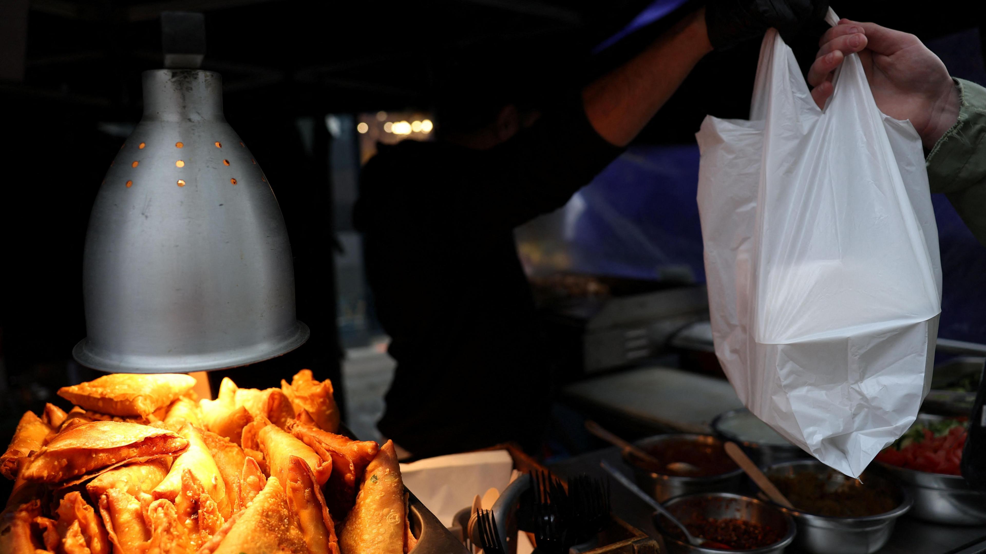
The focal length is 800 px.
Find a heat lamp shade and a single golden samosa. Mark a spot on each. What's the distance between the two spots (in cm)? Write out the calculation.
Heat lamp shade: pixel (185, 243), depth ≈ 57.6 cm
Single golden samosa: pixel (100, 450), depth ≈ 63.1 cm
Offset across the image ≈ 18.5 cm
Depth offset = 63.1 - 57.6 = 5.5 cm
Total distance = √(offset across the image² + depth offset²) = √(18.5² + 5.5²) = 19.3 cm
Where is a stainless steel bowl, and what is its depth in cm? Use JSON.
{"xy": [676, 482], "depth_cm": 96.3}
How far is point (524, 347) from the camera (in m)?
1.416
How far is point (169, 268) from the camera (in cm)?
57.4
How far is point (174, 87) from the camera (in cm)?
59.8
